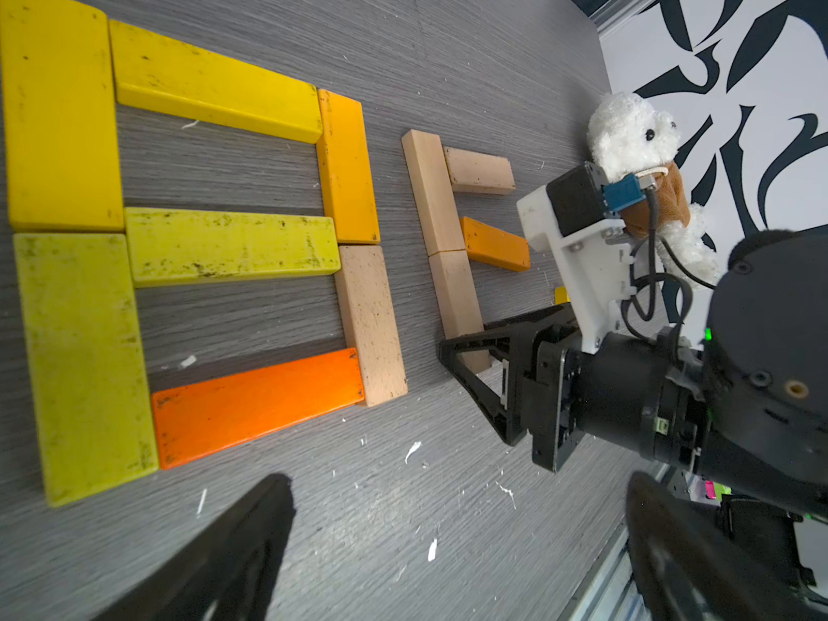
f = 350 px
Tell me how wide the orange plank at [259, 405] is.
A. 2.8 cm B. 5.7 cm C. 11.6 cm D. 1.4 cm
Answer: A
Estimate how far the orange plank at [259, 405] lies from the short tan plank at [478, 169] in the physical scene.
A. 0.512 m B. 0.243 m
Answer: B
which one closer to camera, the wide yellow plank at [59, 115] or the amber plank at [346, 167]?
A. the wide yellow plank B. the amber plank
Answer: A
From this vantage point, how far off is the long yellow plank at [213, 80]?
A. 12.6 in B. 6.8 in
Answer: B
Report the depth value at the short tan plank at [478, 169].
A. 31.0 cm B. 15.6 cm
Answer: A
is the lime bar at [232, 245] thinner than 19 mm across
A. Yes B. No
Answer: B
